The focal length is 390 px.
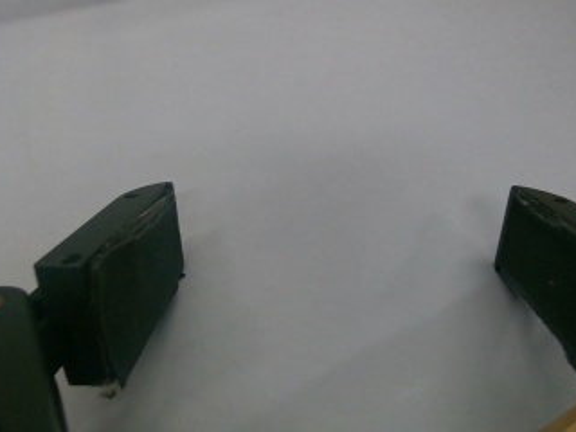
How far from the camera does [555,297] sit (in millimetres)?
72

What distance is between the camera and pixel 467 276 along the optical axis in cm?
10.3

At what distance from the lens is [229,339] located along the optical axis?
0.316ft

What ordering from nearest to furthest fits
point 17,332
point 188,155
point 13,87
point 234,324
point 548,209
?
point 17,332, point 548,209, point 234,324, point 188,155, point 13,87

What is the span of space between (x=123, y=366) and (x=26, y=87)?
0.422ft

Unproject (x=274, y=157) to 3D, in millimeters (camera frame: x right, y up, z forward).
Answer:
(-4, 19, 127)

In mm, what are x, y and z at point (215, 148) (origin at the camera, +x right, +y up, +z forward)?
(-24, 22, 130)

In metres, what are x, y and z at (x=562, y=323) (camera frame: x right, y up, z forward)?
(0.053, -0.021, 0.071)

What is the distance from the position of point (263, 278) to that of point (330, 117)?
0.064 m

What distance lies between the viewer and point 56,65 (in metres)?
0.156

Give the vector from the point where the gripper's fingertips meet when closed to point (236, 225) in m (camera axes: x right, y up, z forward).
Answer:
(-0.032, 0.005, 0.001)

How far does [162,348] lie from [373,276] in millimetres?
56

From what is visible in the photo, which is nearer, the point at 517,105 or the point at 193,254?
the point at 193,254

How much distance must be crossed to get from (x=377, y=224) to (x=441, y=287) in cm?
2.5

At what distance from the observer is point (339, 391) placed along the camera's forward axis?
0.290 ft

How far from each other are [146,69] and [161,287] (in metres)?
0.102

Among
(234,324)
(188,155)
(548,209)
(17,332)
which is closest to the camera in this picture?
(17,332)

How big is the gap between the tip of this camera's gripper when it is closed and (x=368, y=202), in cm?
1.4

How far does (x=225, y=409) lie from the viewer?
0.288 ft

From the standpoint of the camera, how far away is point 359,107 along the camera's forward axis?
0.139 m

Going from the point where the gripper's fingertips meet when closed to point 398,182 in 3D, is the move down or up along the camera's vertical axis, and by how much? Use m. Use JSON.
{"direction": "up", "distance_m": 0.018}

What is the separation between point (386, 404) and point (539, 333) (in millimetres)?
43

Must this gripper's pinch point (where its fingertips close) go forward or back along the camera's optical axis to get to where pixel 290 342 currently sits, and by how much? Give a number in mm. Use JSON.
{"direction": "back", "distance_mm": 18}

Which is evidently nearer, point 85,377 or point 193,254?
point 85,377

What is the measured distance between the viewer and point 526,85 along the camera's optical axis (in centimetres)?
14.4

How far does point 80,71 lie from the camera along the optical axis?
15.4 cm

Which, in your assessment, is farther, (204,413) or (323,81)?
(323,81)
